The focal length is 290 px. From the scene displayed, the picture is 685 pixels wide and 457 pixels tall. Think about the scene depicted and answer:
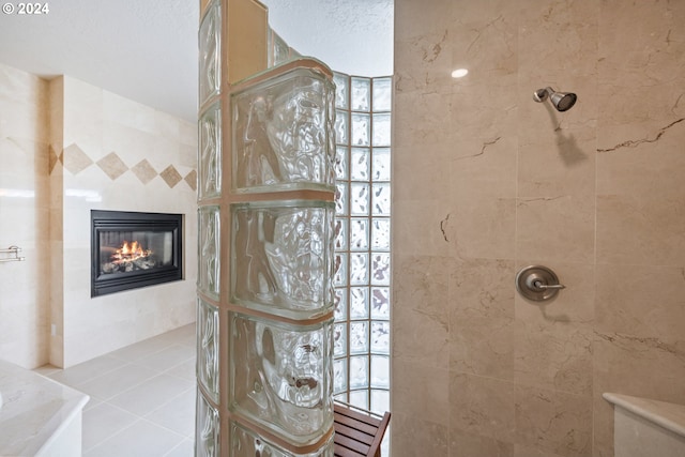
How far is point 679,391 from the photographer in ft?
3.13

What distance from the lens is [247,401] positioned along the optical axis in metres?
0.48

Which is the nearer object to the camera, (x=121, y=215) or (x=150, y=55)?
(x=150, y=55)

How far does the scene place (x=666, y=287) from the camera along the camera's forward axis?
960 millimetres

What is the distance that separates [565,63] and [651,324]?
3.08ft

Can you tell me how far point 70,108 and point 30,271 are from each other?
133cm

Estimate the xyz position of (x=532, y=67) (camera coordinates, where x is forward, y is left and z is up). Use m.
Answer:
(1.08, -0.70, 0.59)

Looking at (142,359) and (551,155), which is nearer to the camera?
(551,155)

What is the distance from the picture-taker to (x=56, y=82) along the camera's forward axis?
236cm

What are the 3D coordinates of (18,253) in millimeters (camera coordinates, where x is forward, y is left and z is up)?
(2229, 2454, -187)

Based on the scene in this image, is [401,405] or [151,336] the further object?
[151,336]

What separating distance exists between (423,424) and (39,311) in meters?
3.01

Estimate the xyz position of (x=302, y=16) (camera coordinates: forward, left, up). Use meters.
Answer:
(1.49, 0.20, 1.07)

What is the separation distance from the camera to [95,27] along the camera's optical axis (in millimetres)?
1706

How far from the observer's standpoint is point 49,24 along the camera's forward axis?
5.50ft

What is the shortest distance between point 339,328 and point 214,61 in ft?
5.62

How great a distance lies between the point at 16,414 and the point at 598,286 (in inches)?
74.9

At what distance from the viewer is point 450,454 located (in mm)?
1221

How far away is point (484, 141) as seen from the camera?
114 cm

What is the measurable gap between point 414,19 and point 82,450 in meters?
2.63

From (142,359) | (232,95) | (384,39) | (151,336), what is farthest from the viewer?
(151,336)

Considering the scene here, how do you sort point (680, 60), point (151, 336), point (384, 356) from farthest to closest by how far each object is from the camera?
1. point (151, 336)
2. point (384, 356)
3. point (680, 60)

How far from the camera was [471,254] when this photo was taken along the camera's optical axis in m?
1.17
